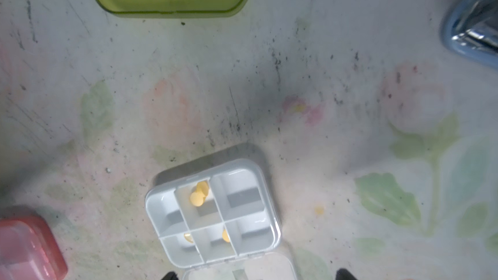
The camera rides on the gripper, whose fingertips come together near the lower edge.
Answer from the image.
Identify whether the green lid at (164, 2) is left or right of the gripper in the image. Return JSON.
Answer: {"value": "left"}
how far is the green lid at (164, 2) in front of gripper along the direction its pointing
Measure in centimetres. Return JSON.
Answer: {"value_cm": 9.3}
